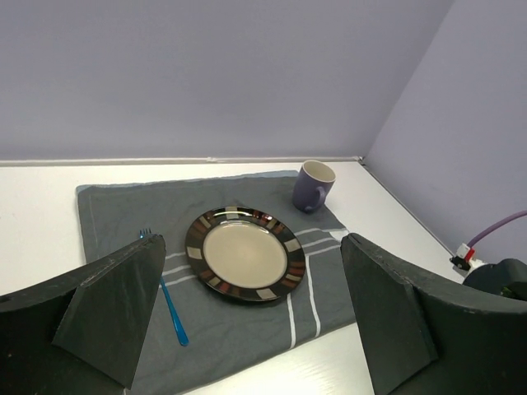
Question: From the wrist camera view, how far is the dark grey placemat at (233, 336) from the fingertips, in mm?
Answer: Around 371mm.

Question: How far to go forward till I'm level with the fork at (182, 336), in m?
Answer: Around 0.054m.

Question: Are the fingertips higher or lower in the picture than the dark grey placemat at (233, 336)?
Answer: Higher.

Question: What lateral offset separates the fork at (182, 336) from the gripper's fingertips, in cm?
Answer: Left 11.1cm.

